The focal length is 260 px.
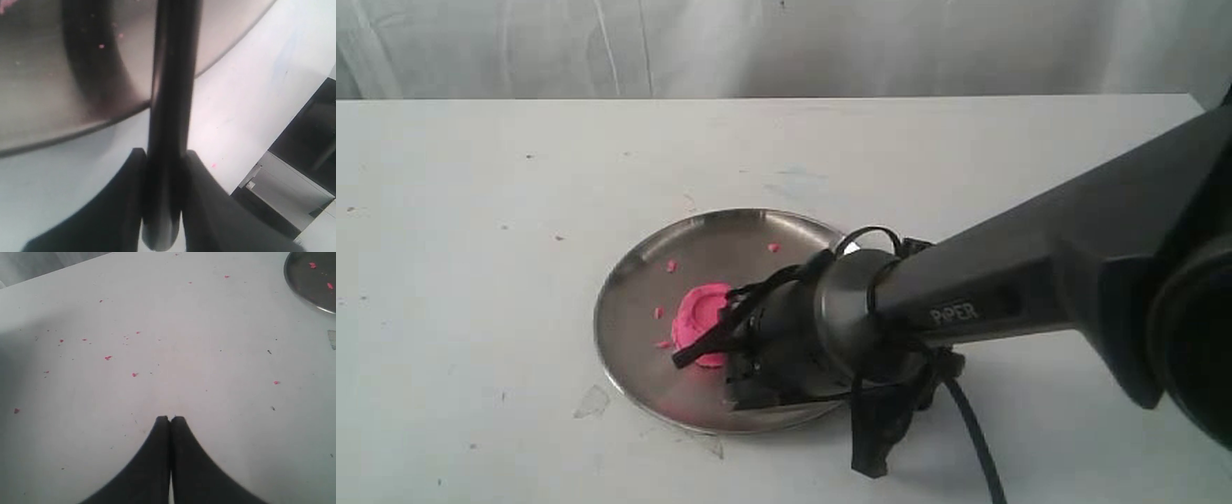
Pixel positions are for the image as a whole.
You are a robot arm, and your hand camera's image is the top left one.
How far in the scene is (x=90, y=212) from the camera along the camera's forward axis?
0.241ft

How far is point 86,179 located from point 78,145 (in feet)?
0.072

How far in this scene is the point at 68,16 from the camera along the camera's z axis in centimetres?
7.1

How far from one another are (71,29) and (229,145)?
0.225 m

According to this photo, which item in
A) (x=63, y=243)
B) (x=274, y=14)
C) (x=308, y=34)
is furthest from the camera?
(x=308, y=34)

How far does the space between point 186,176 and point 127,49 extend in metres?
0.054

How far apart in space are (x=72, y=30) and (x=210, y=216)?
0.064m

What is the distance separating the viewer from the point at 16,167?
8.6 cm

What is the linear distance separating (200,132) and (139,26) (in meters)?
0.117

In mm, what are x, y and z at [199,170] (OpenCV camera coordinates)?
(12, 21, 98)

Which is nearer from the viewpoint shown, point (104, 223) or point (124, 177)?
point (104, 223)

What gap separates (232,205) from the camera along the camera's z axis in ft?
0.254

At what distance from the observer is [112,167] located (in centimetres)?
12.6

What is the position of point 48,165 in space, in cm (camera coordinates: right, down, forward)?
(-4.4, 1.9, 9.5)

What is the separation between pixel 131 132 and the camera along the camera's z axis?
123mm

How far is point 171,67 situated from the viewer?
0.087 metres

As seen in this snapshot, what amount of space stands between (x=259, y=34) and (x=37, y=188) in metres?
0.164

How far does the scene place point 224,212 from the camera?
74 millimetres

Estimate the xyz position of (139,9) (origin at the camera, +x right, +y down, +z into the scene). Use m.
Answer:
(-0.009, -0.035, 0.087)

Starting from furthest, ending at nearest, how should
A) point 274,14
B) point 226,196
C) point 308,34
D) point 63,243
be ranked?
point 308,34
point 274,14
point 226,196
point 63,243

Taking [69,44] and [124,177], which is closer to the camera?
[69,44]

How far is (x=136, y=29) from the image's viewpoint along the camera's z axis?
0.089 m

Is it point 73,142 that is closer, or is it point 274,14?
point 73,142
